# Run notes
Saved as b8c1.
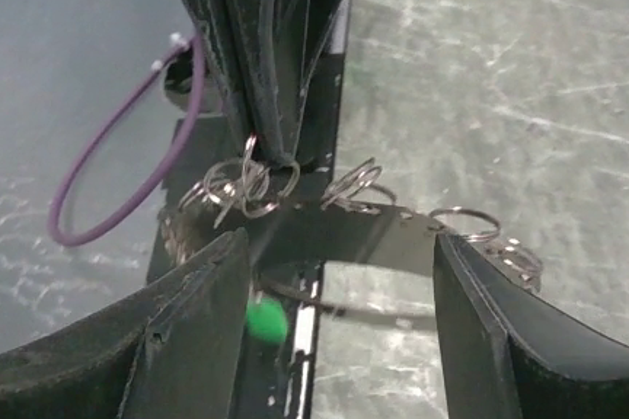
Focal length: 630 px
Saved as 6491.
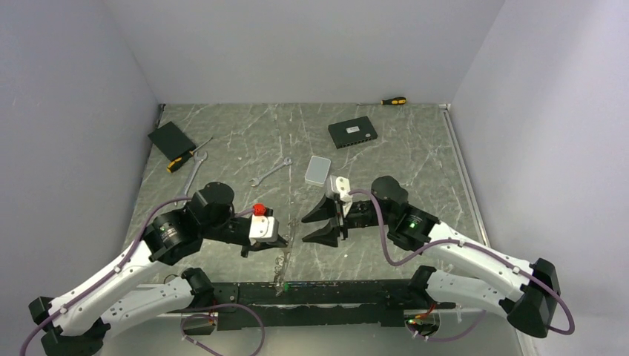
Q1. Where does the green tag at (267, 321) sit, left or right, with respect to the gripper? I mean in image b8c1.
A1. left

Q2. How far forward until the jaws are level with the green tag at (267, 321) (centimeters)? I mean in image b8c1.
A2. 10.4 cm

